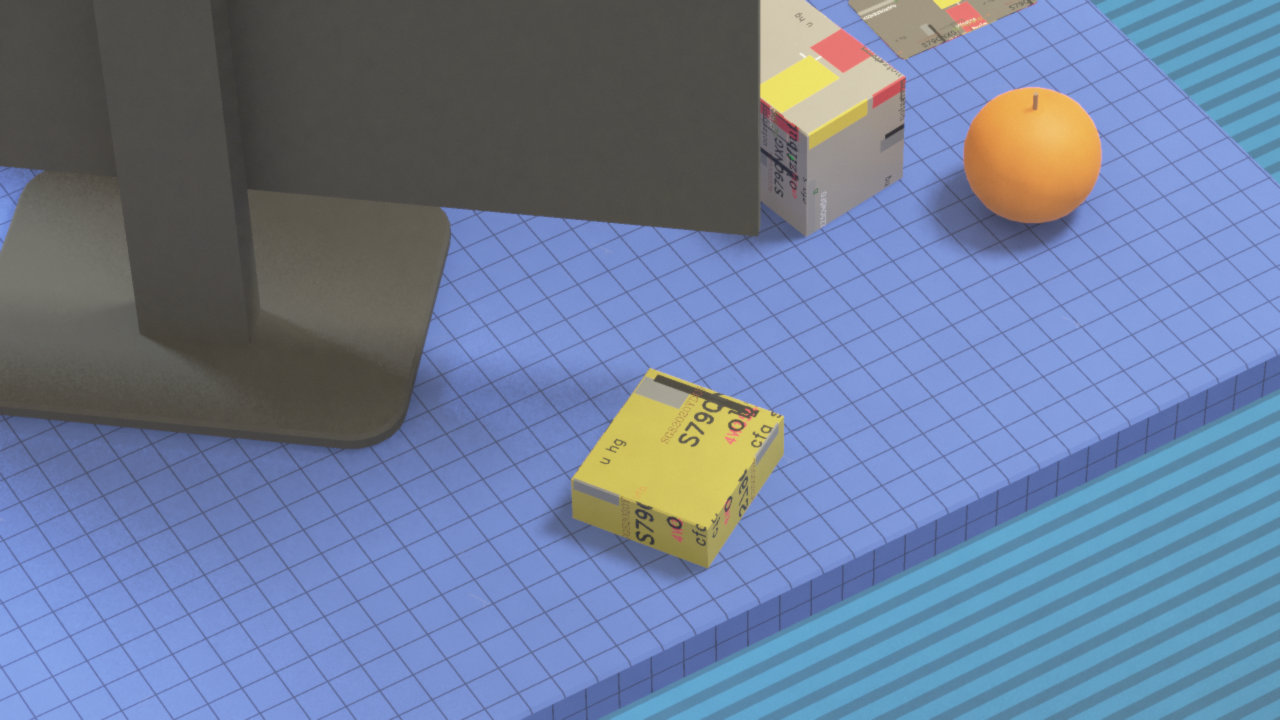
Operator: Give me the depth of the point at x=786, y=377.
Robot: Its depth is about 2.22 meters.
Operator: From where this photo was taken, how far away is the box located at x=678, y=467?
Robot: Close to 2.15 meters.
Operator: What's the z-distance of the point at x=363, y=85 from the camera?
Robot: I'd say 2.13 meters.
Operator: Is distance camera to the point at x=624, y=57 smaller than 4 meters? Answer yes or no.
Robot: Yes.
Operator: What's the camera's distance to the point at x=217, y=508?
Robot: Approximately 2.17 meters.
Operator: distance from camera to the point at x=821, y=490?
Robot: I'd estimate 2.17 meters.
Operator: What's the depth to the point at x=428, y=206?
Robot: 2.30 meters from the camera.
